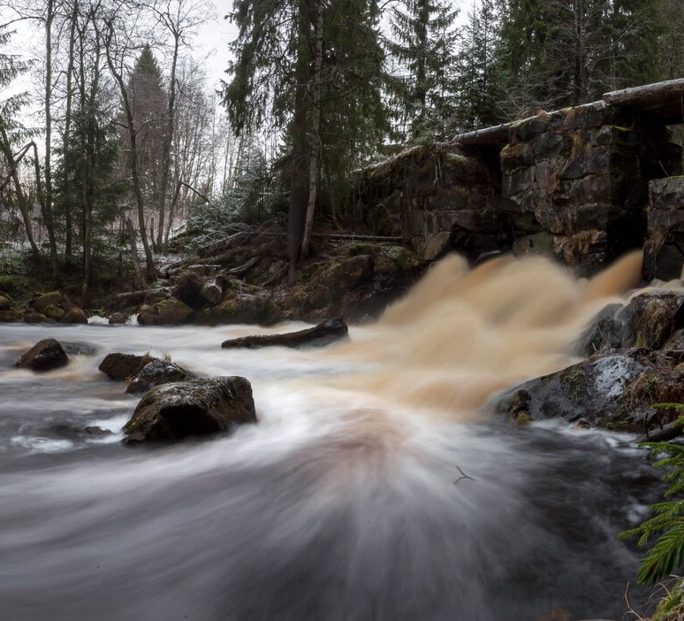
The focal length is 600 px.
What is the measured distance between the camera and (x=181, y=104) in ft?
87.0

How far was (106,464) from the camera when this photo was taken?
557 cm

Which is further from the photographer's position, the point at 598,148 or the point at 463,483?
the point at 598,148

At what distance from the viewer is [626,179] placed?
10748 mm

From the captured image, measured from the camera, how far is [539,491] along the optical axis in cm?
508

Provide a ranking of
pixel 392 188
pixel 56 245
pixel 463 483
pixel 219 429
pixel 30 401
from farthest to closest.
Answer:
pixel 56 245 > pixel 392 188 > pixel 30 401 > pixel 219 429 > pixel 463 483

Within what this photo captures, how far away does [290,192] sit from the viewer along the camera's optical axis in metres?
14.9

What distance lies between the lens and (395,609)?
3.63m

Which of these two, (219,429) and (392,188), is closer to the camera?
(219,429)

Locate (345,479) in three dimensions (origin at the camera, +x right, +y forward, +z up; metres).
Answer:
(0.01, 5.33, -1.40)

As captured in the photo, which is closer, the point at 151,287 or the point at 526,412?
the point at 526,412

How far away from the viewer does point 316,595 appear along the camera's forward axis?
3652mm

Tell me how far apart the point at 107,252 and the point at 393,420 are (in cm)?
1331

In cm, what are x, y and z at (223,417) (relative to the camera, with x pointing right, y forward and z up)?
(-127, 641, -110)

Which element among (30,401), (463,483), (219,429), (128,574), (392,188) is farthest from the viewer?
(392,188)

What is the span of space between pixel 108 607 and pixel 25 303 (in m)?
14.6

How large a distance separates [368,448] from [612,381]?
256 centimetres

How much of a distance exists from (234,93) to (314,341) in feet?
22.6

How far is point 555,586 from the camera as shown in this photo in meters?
3.76

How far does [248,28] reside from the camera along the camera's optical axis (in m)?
13.9

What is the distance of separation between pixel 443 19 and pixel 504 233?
16.8 meters

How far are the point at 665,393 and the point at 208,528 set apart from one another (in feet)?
13.7

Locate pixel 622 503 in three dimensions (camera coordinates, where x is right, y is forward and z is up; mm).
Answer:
(2004, 4831, -1368)
